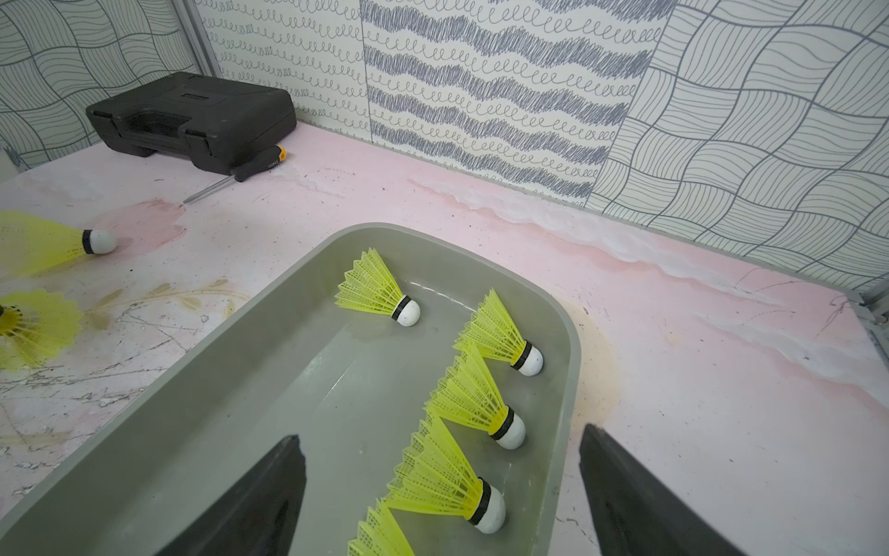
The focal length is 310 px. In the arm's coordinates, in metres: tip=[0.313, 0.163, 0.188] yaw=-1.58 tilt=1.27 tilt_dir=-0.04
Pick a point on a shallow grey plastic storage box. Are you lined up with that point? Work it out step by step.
Shallow grey plastic storage box: pixel (307, 367)
Spot straight below the gripper: (421, 543)
Gap right in the picture ~ -0.111 m
Gap up in the picture ~ 0.116 m
Picture right, in the arm's axes = (cos(yaw), sin(yaw)) = (cos(-1.58), sin(-1.58)) = (-0.009, -1.000)
Picture up, in the arm's axes = (-sin(yaw), cos(yaw)) = (1.000, -0.009)
Move = gap right * picture right + gap up * picture up = -0.111 * (-0.009, -1.000) + 0.116 * (1.000, -0.009) = (0.117, 0.110) m
Goal = tip + move = (0.313, 0.163) + (0.117, 0.110) = (0.430, 0.273) m
Length of the move = sqrt(0.117**2 + 0.110**2) = 0.161 m
Lined up (within 0.02 m)? 0.161 >= 0.02, so no
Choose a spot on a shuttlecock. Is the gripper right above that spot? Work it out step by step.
Shuttlecock: pixel (492, 331)
Spot straight below the gripper: (421, 543)
Gap right in the picture ~ 0.054 m
Gap up in the picture ~ 0.131 m
Picture right, in the arm's axes = (cos(yaw), sin(yaw)) = (cos(-1.58), sin(-1.58)) = (-0.009, -1.000)
Picture up, in the arm's axes = (-sin(yaw), cos(yaw)) = (1.000, -0.009)
Move = gap right * picture right + gap up * picture up = 0.054 * (-0.009, -1.000) + 0.131 * (1.000, -0.009) = (0.131, -0.055) m
Goal = tip + move = (0.313, 0.163) + (0.131, -0.055) = (0.444, 0.108) m
Length of the move = sqrt(0.131**2 + (-0.055)**2) = 0.142 m
Lined up (within 0.02 m)? 0.142 >= 0.02, so no
